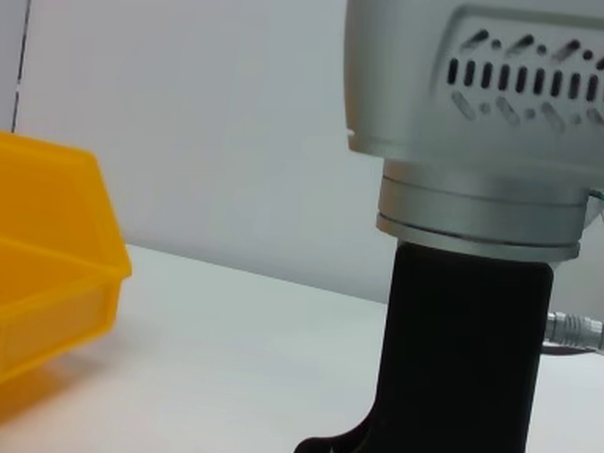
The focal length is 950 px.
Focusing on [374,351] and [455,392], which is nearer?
[455,392]

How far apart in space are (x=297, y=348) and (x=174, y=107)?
0.969 feet

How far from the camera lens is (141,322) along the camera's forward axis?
2.113 feet

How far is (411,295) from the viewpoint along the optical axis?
0.233 metres

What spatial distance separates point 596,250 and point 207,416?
2129 mm

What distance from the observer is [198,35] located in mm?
831

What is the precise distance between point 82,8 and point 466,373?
694mm

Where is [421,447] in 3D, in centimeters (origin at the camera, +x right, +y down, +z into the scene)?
(2.9, 5.4, 23.6)

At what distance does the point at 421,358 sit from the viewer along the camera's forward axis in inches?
9.17

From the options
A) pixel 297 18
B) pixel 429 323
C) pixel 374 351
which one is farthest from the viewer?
pixel 297 18

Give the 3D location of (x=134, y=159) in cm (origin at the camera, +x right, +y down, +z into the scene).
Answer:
(-15.2, -6.1, 86.0)

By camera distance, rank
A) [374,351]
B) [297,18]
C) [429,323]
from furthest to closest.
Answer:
[297,18] → [374,351] → [429,323]

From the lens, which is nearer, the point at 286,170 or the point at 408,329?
the point at 408,329

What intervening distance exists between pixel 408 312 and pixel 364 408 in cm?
34.3

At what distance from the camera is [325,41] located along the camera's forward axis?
817 millimetres

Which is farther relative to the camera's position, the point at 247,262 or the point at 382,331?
the point at 247,262

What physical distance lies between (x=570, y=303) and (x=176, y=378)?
6.921ft

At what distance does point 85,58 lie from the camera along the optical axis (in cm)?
85.0

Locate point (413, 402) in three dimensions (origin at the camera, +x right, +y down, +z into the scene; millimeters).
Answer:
(27, 43, 235)

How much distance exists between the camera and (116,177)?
34.08 inches

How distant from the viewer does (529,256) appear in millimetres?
222

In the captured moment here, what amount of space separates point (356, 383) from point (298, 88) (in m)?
0.315

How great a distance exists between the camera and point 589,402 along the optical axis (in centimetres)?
65.7
